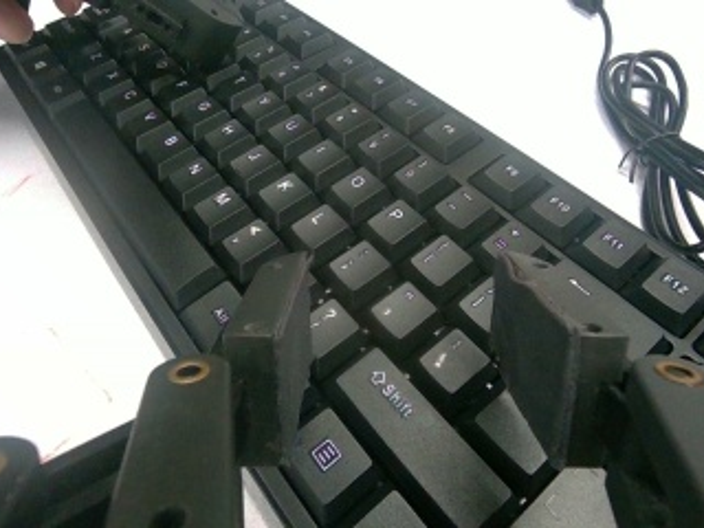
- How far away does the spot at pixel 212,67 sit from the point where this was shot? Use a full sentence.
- From the lens, the spot at pixel 212,67 is about 7.9in away.
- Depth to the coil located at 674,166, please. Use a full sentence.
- Looking through the camera, the coil located at 674,166 is about 6.5in away.
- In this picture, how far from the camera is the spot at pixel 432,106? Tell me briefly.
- The depth of the spot at pixel 432,106 is 6.9in.
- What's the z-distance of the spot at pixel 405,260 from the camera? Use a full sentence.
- The range from the camera to the spot at pixel 405,260 is 5.5in.
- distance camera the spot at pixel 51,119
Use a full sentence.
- Seen from the camera, the spot at pixel 51,119 lies at a depth of 7.6in.
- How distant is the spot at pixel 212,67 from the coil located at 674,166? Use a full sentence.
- Measured point to point, the coil located at 674,166 and the spot at pixel 212,67 are 7.1in apart.
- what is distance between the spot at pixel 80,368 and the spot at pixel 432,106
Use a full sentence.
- The spot at pixel 80,368 and the spot at pixel 432,106 are 5.8in apart.
